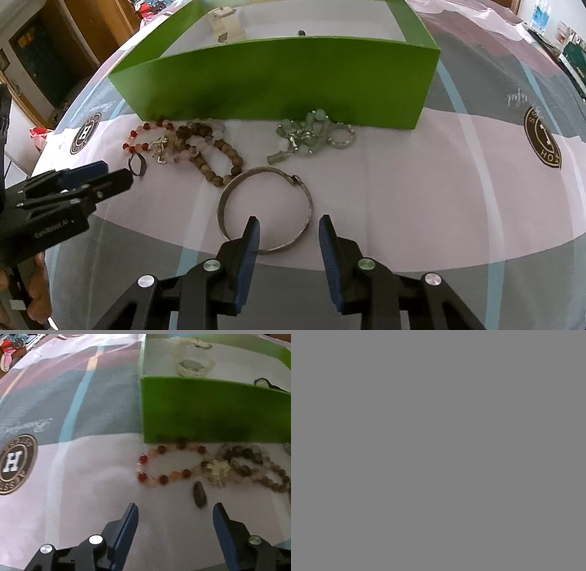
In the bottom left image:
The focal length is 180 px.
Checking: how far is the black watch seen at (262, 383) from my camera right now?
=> 200 millimetres.
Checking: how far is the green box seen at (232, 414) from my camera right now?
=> 134 millimetres.
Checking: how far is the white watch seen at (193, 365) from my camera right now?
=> 220 millimetres.
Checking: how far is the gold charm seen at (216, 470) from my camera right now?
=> 138 millimetres.
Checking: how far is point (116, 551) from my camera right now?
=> 71 millimetres.
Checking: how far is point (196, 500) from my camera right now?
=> 133 millimetres.
